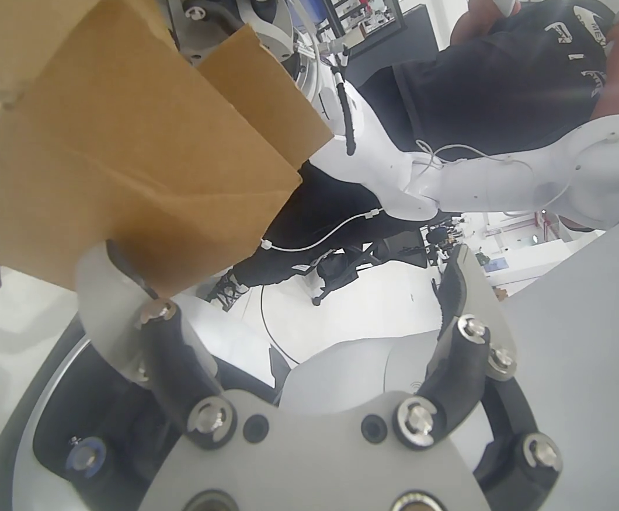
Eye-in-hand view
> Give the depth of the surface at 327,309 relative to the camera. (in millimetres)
That's 2077 mm.
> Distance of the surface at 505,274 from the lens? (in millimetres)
Somewhere near 6056 mm.
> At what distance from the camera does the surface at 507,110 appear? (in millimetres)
Estimated at 518 mm.
